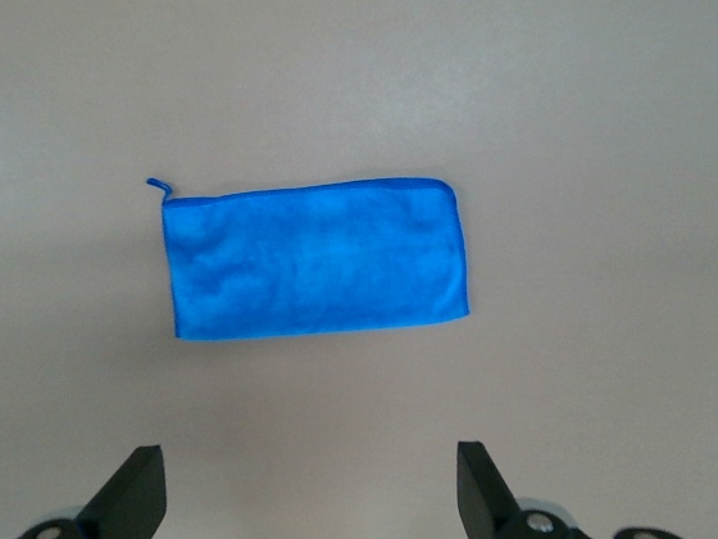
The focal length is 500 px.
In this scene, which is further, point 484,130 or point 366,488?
point 366,488

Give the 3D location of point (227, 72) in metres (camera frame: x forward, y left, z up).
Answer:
(0.459, 0.123, 0.184)

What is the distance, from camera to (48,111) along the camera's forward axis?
1.511 ft

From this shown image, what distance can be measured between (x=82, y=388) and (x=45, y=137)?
25.9 centimetres

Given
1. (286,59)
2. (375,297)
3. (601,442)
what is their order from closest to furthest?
(286,59) < (375,297) < (601,442)

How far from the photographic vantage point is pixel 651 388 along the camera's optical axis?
53.8 cm

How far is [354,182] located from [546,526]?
406 mm

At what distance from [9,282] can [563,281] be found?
1.856 feet

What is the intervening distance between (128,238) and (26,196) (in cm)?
10.7

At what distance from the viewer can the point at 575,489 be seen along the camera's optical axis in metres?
0.560

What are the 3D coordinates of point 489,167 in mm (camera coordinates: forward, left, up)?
(485, -126, 99)

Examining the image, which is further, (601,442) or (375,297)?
(601,442)

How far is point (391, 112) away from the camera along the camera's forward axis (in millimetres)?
472

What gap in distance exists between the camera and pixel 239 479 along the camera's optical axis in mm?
546

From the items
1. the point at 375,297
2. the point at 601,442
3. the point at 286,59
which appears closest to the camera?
the point at 286,59

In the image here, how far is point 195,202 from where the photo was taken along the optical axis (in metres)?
0.481

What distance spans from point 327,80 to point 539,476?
478 mm

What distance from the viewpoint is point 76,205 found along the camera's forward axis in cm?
48.0

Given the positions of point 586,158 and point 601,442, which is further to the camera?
point 601,442

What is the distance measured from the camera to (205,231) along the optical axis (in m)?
0.487

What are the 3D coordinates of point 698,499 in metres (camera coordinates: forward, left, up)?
(0.567, -0.384, -0.261)

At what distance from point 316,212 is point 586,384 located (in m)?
0.340

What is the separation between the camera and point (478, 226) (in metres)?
0.497
